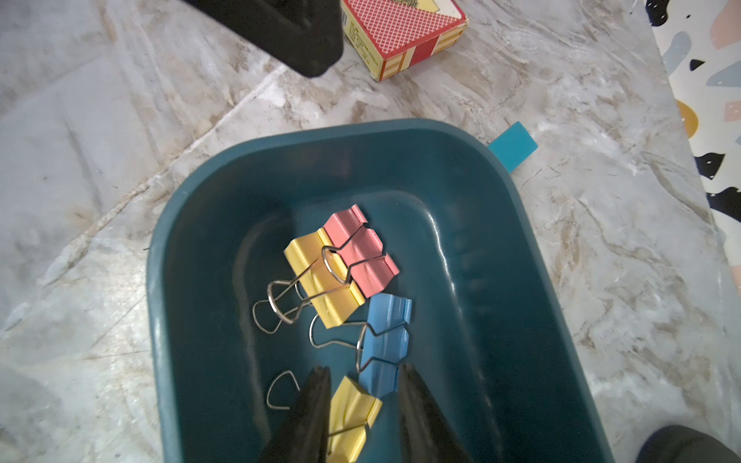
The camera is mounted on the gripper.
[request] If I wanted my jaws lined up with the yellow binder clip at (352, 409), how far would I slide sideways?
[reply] For the yellow binder clip at (352, 409): 0.008 m to the left.
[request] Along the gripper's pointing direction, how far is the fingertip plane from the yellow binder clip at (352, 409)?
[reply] That'd be 0.022 m.
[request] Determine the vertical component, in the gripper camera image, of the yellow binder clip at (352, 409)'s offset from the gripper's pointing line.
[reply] About 0.055 m down.
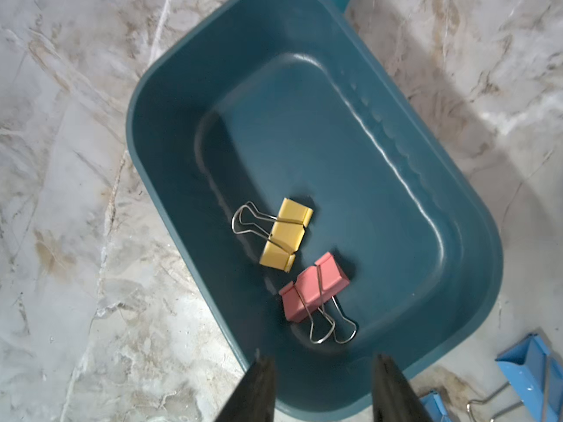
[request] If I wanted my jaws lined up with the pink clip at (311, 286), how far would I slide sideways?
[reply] For the pink clip at (311, 286): 0.011 m to the left.
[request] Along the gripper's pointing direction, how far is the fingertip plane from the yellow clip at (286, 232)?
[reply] That'd be 0.131 m.
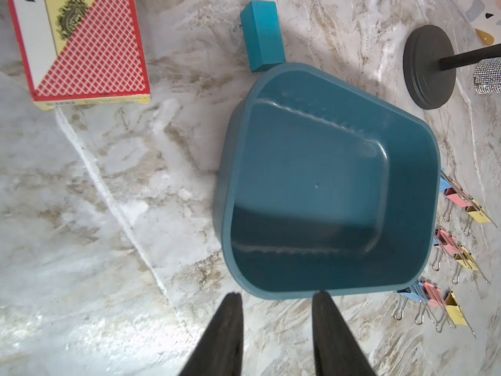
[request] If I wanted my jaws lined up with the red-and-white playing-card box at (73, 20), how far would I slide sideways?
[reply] For the red-and-white playing-card box: 0.128 m to the left.
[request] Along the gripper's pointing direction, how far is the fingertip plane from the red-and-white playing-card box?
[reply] That'd be 0.118 m.
